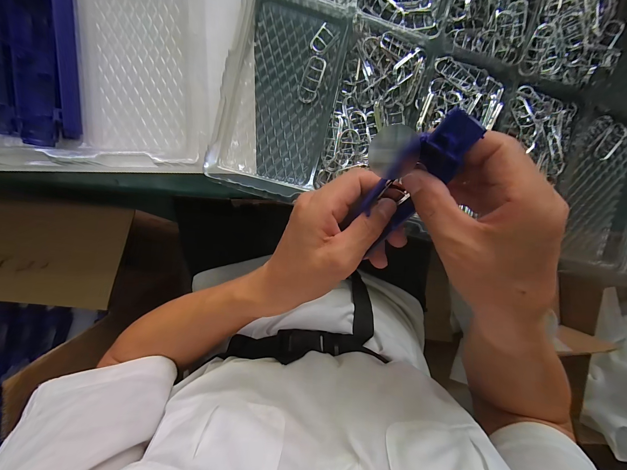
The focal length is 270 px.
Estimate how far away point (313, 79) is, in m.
0.310
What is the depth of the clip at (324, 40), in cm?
31.2
